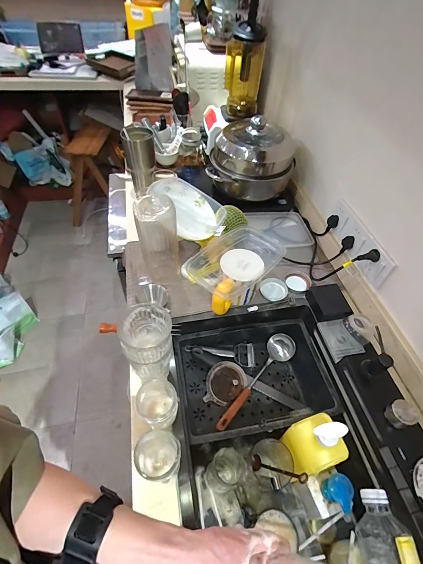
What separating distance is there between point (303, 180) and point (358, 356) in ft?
1.995

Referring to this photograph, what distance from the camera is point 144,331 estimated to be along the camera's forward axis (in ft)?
1.699

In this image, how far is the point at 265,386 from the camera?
27.30 inches

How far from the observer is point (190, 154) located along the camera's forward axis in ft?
3.534

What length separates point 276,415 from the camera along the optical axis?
0.656m

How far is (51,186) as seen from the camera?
84.01 inches

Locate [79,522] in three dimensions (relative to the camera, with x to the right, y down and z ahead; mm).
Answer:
(-129, 234, 284)

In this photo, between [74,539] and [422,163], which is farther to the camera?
[422,163]

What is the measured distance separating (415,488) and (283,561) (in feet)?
0.950

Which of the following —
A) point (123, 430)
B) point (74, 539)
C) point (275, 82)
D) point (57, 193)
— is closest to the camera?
point (74, 539)

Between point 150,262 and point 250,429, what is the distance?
0.441 metres

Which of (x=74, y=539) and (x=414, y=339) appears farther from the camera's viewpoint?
(x=414, y=339)

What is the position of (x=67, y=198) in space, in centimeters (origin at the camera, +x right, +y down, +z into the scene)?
(-108.6, -63.3, 219.5)

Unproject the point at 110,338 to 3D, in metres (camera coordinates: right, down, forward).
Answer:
(-0.478, 0.269, 1.379)

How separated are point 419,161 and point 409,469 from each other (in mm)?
654

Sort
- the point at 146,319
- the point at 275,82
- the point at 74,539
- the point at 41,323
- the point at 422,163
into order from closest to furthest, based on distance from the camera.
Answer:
the point at 74,539 → the point at 146,319 → the point at 422,163 → the point at 275,82 → the point at 41,323

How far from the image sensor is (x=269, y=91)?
107.5 centimetres

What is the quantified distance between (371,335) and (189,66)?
1.002 metres

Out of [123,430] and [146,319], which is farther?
[123,430]

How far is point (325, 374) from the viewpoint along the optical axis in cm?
66.6

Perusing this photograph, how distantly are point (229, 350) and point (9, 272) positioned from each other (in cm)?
162.6

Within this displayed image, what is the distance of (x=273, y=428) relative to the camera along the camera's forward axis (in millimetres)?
580

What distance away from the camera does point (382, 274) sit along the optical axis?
0.632 metres
